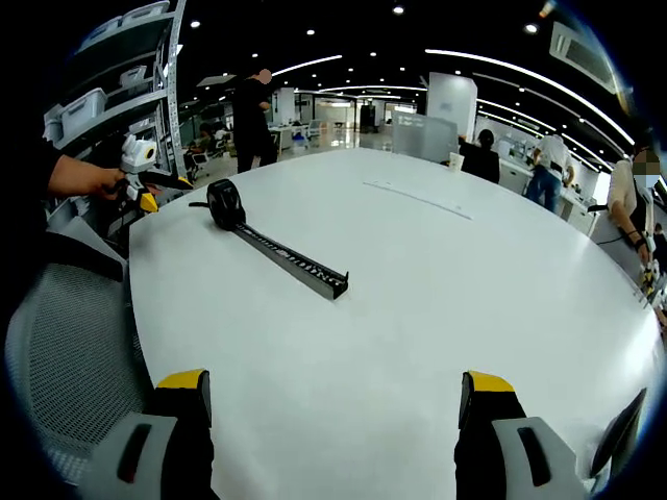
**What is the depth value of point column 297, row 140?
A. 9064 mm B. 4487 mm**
B

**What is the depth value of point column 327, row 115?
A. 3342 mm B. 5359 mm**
B

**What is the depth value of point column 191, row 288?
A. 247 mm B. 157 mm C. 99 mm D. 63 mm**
A

